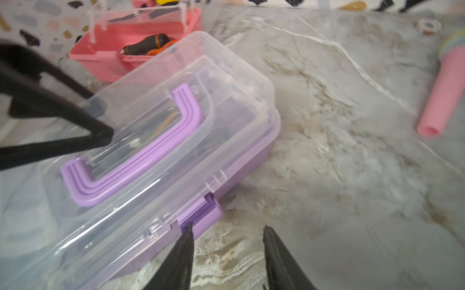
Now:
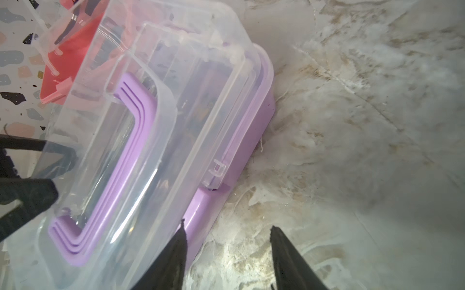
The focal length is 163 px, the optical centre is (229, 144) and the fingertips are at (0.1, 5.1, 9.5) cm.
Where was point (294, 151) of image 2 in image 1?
[273, 178]
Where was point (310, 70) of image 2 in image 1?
[299, 127]
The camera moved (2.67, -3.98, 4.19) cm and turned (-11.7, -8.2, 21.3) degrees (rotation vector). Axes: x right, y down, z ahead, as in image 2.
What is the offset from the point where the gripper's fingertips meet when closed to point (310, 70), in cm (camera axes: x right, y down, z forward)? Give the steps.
Match in image 1: (299, 127)
Lens distortion: small, but non-square pixels can throw off triangulation
Depth by eye ≈ 18.5 cm
Right of the camera ≈ 9.3 cm
Down from the camera ≈ -7.8 cm
Offset = (right, down, depth) − fingertips = (9.3, -7.8, 18.5) − (0.1, 5.1, 9.5) = (9.2, -12.9, 9.0) cm
Between the fingers? no
